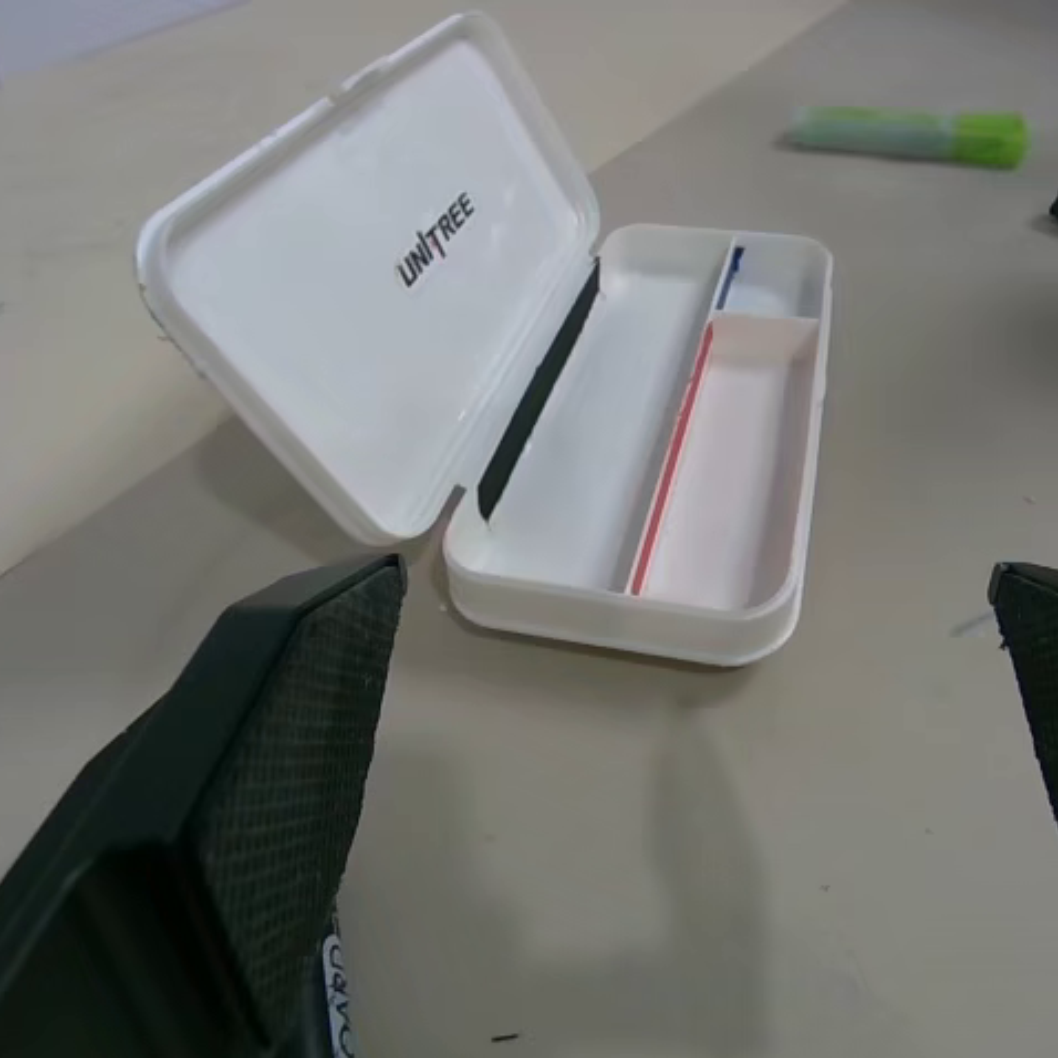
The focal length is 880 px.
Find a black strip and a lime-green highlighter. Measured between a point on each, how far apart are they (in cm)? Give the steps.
Black strip: at (536, 397), depth ≈ 27.0 cm
Lime-green highlighter: at (910, 133), depth ≈ 44.1 cm
Offset in the image plane ≈ 23.5 cm
Depth offset = 44.1 - 27.0 = 17.1 cm
Straight-line distance = √(offset in the image plane² + depth offset²) = √(23.5² + 17.1²) = 29.1 cm
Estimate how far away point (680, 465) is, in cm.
25.8
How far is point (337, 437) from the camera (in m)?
0.192
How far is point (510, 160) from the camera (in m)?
0.284
